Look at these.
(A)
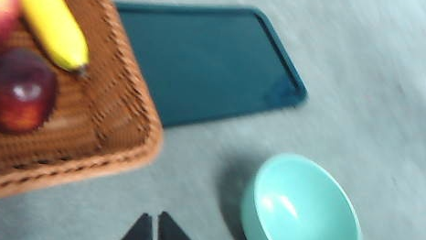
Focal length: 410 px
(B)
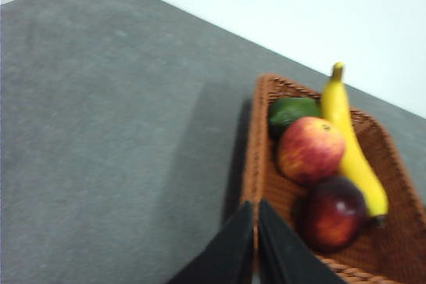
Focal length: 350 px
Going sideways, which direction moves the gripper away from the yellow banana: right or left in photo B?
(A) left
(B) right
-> (A) left
